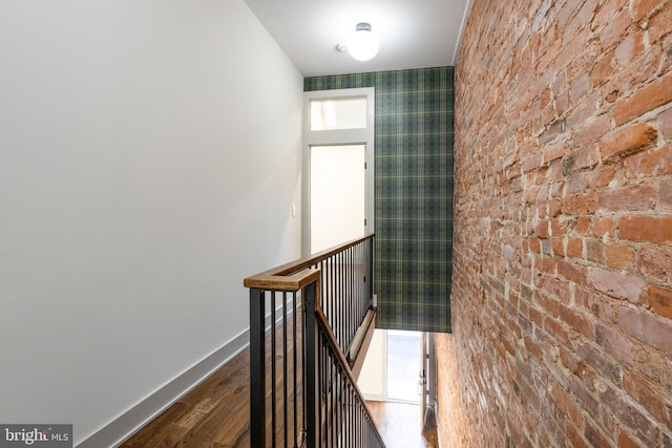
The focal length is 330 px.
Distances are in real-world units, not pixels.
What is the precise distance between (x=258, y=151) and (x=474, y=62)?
2026mm

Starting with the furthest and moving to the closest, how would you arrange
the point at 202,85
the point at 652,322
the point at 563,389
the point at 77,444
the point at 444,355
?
the point at 444,355 > the point at 202,85 > the point at 77,444 > the point at 563,389 > the point at 652,322

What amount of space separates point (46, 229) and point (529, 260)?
1966 mm

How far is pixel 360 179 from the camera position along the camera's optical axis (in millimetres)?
6398

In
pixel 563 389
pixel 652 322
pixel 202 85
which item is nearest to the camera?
pixel 652 322

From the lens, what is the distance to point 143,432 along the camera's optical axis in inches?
65.7

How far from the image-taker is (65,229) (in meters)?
1.36

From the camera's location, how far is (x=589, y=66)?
979 mm

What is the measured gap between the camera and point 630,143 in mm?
810

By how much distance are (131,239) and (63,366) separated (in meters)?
0.60

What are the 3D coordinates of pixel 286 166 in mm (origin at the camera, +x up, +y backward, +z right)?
(677, -3898, -585)

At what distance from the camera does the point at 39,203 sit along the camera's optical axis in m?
1.26

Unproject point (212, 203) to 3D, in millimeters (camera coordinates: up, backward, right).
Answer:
(149, -2357, -874)

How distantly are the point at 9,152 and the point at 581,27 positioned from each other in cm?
193

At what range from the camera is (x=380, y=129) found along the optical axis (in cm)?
442

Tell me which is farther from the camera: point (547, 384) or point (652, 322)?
point (547, 384)

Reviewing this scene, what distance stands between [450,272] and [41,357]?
13.0 ft

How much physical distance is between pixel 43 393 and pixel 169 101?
153 cm

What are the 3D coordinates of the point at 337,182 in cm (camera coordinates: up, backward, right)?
(81, -645, 3)

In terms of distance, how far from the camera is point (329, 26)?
10.8 ft

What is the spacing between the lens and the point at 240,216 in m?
2.78

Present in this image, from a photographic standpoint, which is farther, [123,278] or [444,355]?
[444,355]

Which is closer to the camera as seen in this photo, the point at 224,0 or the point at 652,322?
the point at 652,322
